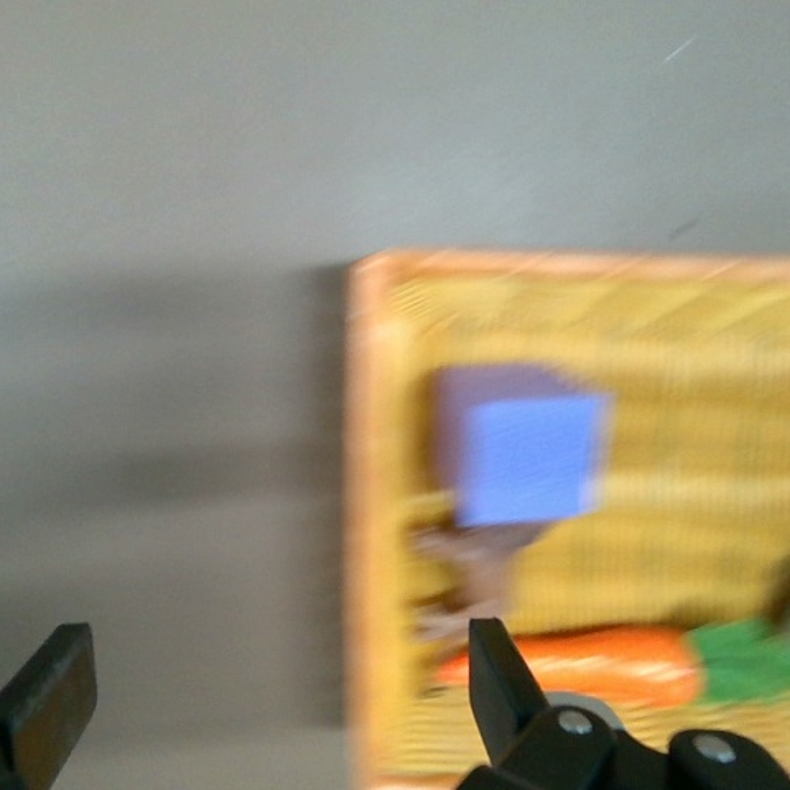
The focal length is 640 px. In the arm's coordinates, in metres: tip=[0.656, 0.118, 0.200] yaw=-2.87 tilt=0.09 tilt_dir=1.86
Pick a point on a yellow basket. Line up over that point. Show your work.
Yellow basket: at (720, 354)
Where the gripper would land: (303, 434)
Offset right in the image ≈ 0.233 m
Offset up in the image ≈ 0.042 m
Image right, in the arm's axes = (cos(yaw), sin(yaw)) = (cos(-2.87), sin(-2.87)) = (-0.963, -0.268)
Image up, in the arm's axes = (-sin(yaw), cos(yaw)) = (0.268, -0.963)
Move = offset right × image right + offset up × image up = 0.233 × (-0.963, -0.268) + 0.042 × (0.268, -0.963) = (-0.213, -0.103) m
Goal = tip + move = (0.656, 0.118) + (-0.213, -0.103) = (0.443, 0.015) m
Distance to move = √((-0.213)² + (-0.103)²) = 0.237 m
Lined up already (within 0.02 m)? 0.237 ≥ 0.02, so no
